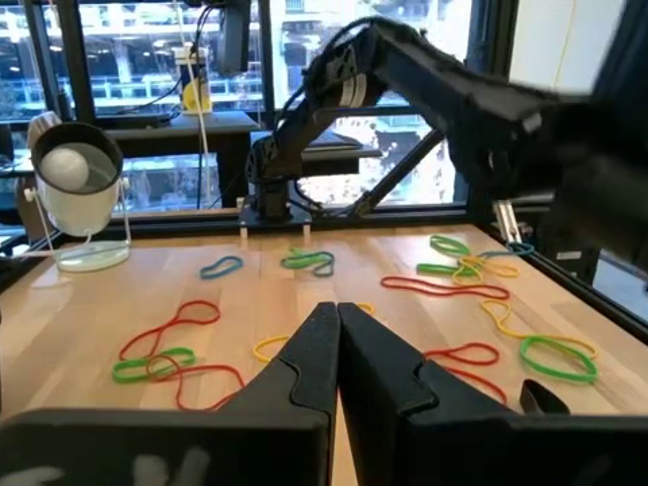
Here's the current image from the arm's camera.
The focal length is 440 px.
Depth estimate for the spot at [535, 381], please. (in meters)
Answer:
About 0.384 m.
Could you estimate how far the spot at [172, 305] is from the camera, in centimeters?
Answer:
About 51.2 cm.
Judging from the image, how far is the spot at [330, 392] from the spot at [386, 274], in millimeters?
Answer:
About 539 mm.
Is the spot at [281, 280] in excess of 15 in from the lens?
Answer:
Yes.
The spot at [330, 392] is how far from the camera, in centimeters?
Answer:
About 6.4 cm.
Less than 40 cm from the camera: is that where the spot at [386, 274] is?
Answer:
No.
